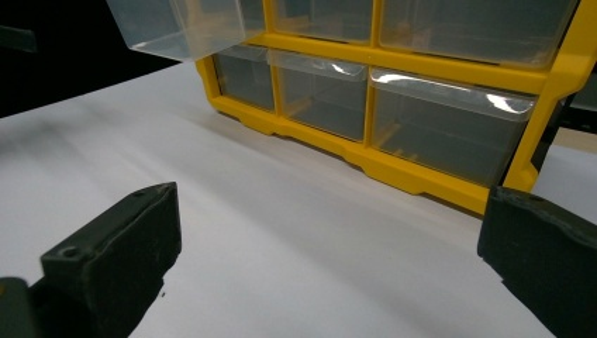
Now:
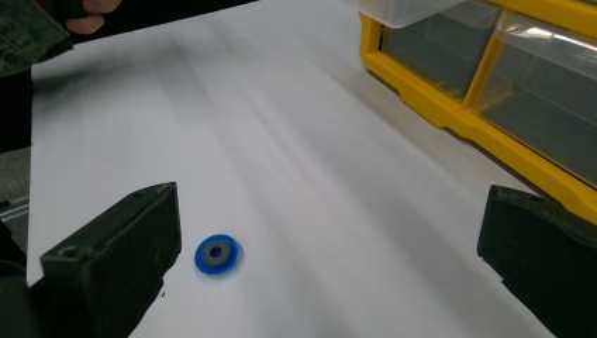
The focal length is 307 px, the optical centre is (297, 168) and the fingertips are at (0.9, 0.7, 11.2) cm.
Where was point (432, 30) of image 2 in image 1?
[258, 75]
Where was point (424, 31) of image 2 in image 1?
[252, 77]
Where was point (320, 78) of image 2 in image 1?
[180, 123]
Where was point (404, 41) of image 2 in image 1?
[239, 86]
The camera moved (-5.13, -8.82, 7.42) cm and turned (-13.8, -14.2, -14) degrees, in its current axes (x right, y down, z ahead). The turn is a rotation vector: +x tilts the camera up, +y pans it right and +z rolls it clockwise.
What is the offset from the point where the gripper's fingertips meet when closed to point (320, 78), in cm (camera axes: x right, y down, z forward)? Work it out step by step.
Same point in image 1: (180, 123)
Lens distortion: small
With the camera's turn undone = (180, 123) rotated by (13.8, 14.2, 14) degrees = (279, 29)
Parallax in y = 29 - 78 = -49 px
Pixels from centre = 29 - 168 = -139 px
Depth = (focal length * move down - pixels from centre * move ahead) / parallax = (307 * (-8.82) - (-139) * 7.42) / (-49) = (-2707.74 - (-1031.38)) / (-49) = -1676.36 / (-49) = 34.2 cm
Right of the camera ≈ 2.5 cm
Down from the camera ≈ -10.2 cm
From the fingertips = (right, down, depth) - fingertips = (2.5, -10.2, 34.2) - (0.9, 0.7, 11.2) = (1.6, -10.9, 23.0) cm
Between the fingers? no
